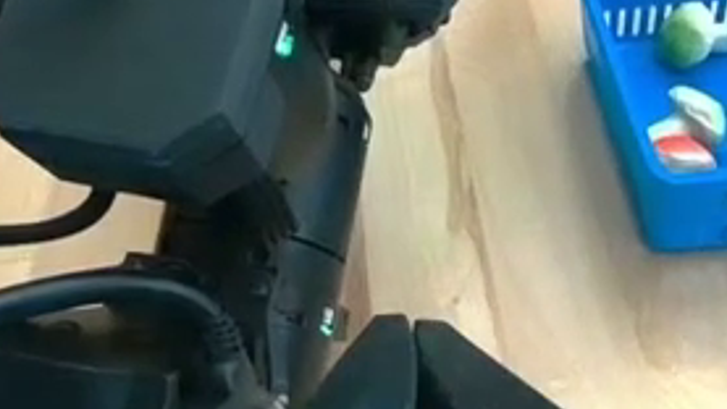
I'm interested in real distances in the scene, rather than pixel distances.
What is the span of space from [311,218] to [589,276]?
0.136 metres

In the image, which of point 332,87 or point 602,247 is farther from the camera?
point 602,247

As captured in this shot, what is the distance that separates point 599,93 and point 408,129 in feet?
0.283

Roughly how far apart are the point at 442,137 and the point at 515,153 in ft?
0.109

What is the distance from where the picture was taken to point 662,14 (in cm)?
39.9

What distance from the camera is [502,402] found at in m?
0.080

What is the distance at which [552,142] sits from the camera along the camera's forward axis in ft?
1.226

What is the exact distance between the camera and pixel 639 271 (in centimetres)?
32.6

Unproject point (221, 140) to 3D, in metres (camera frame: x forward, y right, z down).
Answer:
(0.159, -0.026, -0.012)

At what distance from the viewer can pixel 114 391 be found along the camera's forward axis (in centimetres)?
17.2

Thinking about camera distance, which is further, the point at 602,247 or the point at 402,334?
the point at 602,247

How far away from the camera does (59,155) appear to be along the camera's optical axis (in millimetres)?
163

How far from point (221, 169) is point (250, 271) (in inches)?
2.21

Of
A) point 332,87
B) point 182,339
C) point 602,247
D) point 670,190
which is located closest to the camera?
point 182,339

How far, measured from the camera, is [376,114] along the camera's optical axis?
39.6 cm

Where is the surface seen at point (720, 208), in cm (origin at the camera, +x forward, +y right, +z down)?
(29.8, 12.3, 0.1)

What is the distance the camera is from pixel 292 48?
18.5 cm

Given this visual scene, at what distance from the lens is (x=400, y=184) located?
14.35 inches

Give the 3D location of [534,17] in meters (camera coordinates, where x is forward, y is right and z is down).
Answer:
(0.434, 0.086, -0.094)

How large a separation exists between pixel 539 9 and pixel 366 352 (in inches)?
14.72

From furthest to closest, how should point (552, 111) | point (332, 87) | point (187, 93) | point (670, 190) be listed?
1. point (552, 111)
2. point (670, 190)
3. point (332, 87)
4. point (187, 93)

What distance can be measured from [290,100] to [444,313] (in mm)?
149

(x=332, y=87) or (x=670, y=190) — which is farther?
(x=670, y=190)
